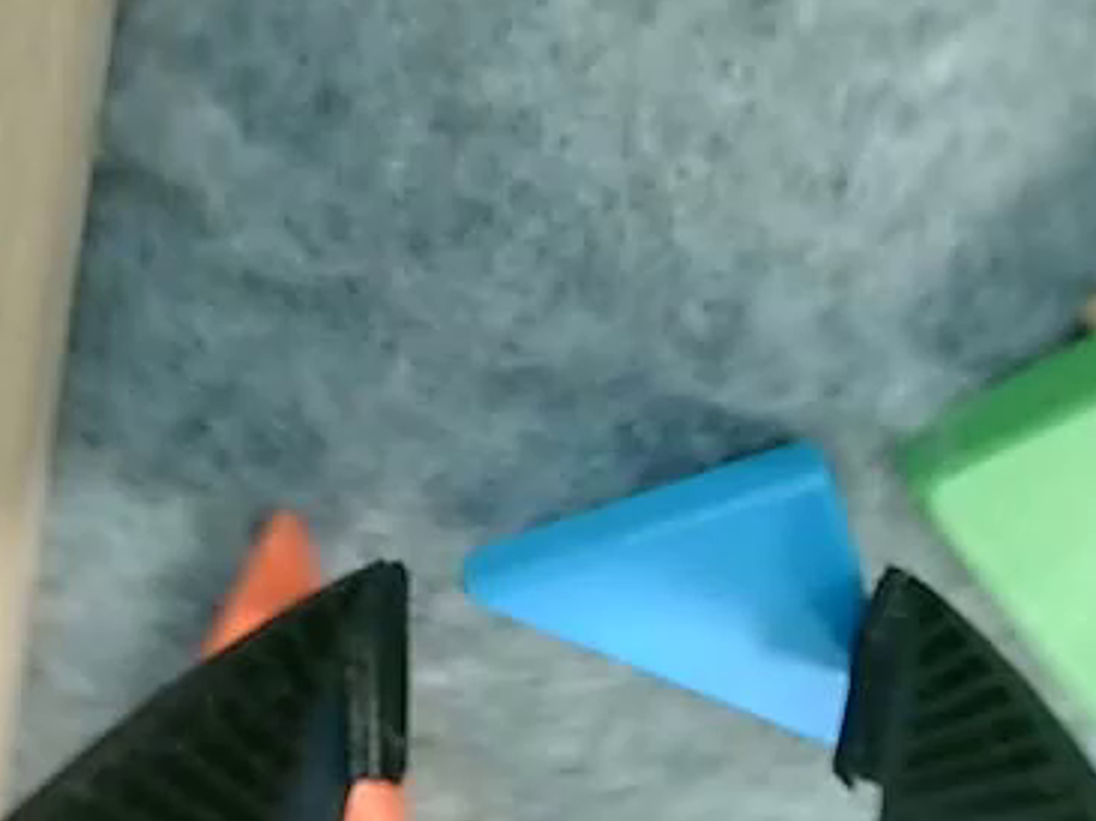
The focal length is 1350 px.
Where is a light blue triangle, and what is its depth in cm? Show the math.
Location: (705, 579)
Edge pixels: (642, 670), (725, 464)
Span in pixels = sqrt((725 - 642)^2 + (670 - 464)^2) = 222 px
Physical span ≈ 2.0 cm
Depth = focal length * physical span / span in pixels = 1350 * 2.0 / 222 = 12.2 cm
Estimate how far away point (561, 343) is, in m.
0.124
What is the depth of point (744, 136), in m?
0.119
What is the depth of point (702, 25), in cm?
11.6
